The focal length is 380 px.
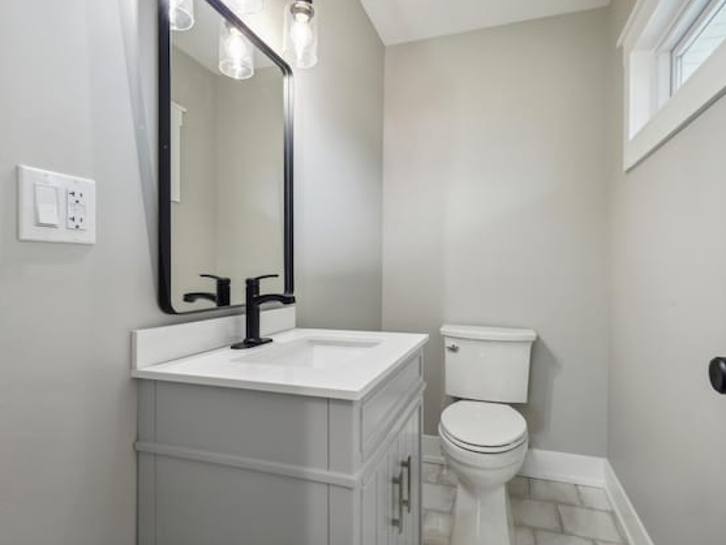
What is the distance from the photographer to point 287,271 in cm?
140

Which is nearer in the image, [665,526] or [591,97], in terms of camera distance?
[665,526]

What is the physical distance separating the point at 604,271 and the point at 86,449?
2.19 metres

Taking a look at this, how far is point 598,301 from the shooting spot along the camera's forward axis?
1970 millimetres

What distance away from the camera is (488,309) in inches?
84.7

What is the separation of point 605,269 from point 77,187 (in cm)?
219

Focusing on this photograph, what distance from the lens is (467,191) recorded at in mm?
2208

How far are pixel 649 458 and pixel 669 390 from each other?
34 centimetres

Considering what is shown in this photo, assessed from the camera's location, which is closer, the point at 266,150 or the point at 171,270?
the point at 171,270

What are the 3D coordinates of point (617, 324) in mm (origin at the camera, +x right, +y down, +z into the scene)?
(1233, 249, 1807)

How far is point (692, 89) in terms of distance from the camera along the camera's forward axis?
3.41ft

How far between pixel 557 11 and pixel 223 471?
2.55 meters

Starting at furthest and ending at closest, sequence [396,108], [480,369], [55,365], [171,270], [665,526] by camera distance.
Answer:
[396,108] > [480,369] > [665,526] > [171,270] > [55,365]

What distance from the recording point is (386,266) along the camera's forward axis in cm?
238

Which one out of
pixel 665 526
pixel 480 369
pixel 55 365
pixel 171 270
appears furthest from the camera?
pixel 480 369

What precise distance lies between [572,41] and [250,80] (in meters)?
1.81

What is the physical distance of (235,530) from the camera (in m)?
0.78

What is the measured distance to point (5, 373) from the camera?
626 mm

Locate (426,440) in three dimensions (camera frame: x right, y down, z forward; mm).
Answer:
(385, 999, 2270)

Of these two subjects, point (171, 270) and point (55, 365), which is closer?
point (55, 365)

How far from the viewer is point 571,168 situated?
2.02m

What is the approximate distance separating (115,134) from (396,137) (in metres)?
1.80

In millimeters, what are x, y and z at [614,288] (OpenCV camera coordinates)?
(1250, 81, 1851)
